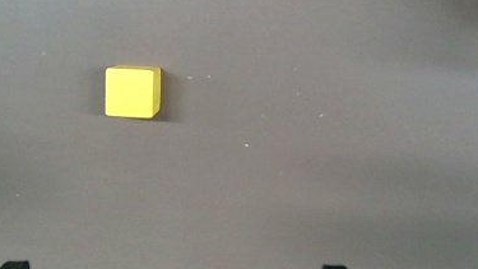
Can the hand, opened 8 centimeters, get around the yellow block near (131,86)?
yes
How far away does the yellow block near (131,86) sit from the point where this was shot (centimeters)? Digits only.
49.5
